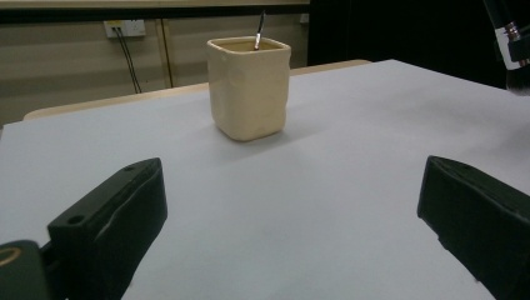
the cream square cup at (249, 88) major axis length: 13.7cm
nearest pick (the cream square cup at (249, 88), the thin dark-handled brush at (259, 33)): the cream square cup
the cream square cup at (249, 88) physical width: 9.6cm
